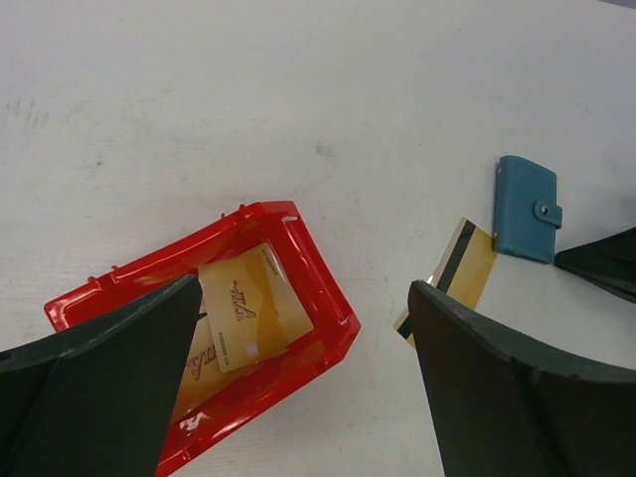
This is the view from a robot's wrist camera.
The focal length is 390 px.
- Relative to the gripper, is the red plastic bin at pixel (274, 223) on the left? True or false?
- true
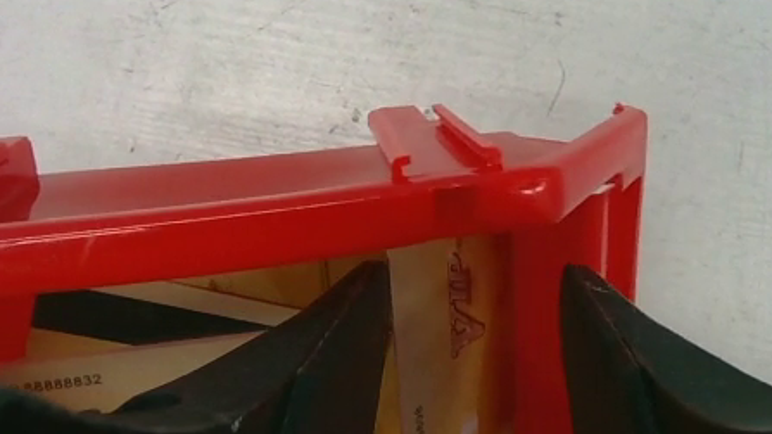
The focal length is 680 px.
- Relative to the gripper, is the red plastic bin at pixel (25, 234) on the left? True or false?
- true
